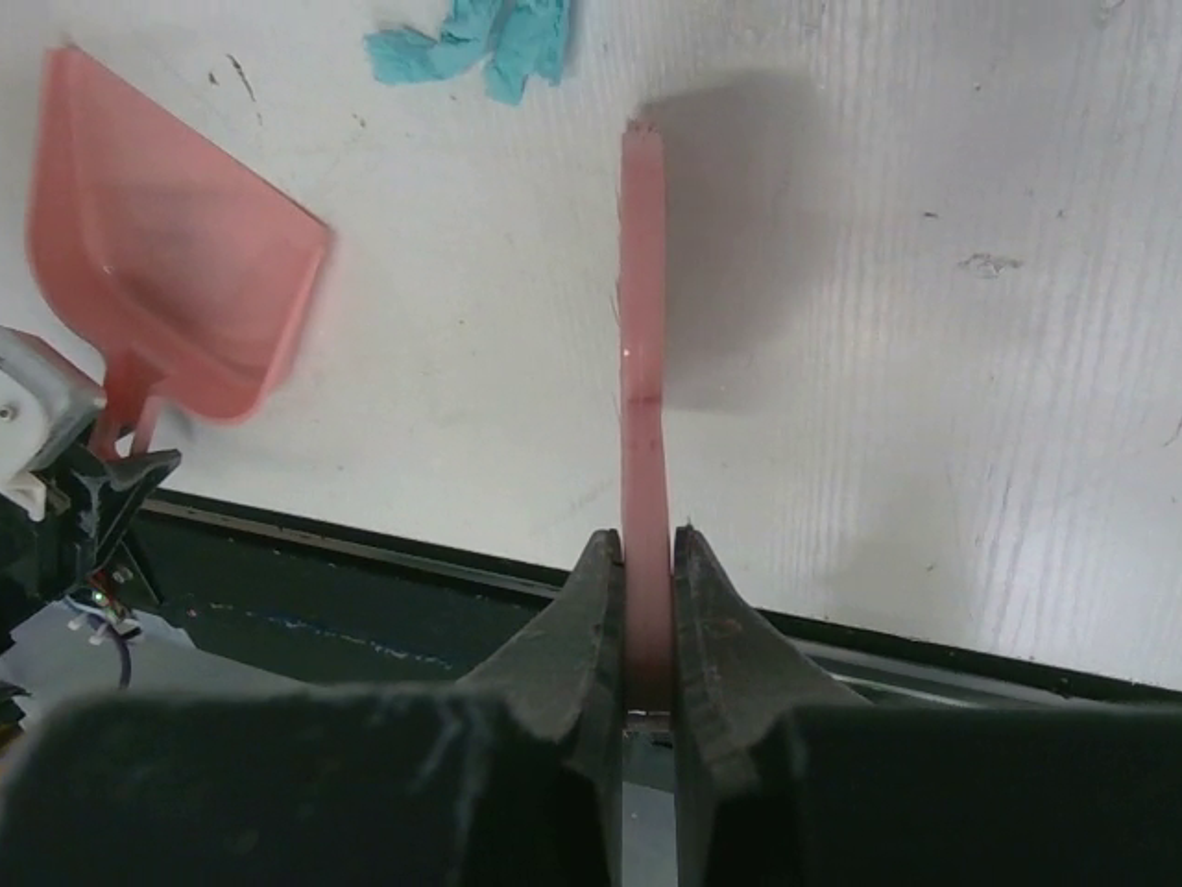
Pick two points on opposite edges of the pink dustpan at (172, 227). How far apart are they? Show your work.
True span ≈ 15.6 cm
Edge pixels: (123, 81), (238, 420)
Span in pixels = sqrt((238 - 123)^2 + (420 - 81)^2) = 358 px
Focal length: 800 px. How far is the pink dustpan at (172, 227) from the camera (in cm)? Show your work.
Distance from the camera = focal length * true span / span in pixels = 800 * 15.6 / 358 = 34.9 cm
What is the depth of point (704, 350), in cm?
30.3
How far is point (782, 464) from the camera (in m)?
0.32
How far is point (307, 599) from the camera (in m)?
0.52
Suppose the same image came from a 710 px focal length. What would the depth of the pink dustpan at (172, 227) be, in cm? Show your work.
Distance from the camera = focal length * true span / span in pixels = 710 * 15.6 / 358 = 30.9 cm
